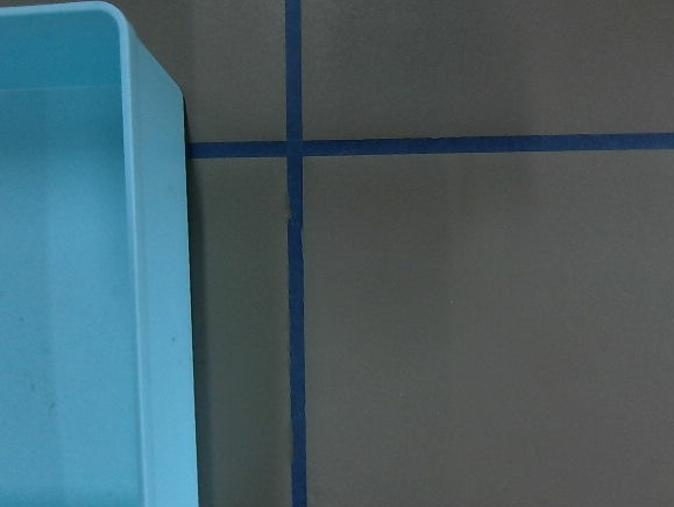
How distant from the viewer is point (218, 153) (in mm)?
354

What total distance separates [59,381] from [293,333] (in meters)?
0.16

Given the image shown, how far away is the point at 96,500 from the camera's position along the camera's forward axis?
0.36 metres

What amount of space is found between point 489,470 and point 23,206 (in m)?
0.35

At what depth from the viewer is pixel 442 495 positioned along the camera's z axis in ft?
1.17

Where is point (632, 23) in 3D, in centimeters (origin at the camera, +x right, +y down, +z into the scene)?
(18.8, -14.6, 33.7)

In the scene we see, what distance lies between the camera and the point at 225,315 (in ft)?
1.18

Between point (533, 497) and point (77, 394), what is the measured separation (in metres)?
0.31

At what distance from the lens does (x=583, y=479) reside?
35.3 centimetres

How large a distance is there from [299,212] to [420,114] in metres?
0.10

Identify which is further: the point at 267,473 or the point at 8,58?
the point at 267,473

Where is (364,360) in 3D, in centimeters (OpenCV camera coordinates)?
(1.8, 7.1, 35.6)

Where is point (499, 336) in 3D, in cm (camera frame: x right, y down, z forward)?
(10.7, 5.4, 35.1)

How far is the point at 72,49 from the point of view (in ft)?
0.99

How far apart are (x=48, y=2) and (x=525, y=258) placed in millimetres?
354

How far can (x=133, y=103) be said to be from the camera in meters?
0.26

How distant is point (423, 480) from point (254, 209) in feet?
0.69

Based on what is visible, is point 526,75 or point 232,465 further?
point 232,465

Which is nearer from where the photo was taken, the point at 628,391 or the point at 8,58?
the point at 8,58

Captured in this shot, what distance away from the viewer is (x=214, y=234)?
35.6cm

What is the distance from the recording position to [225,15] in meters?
0.35
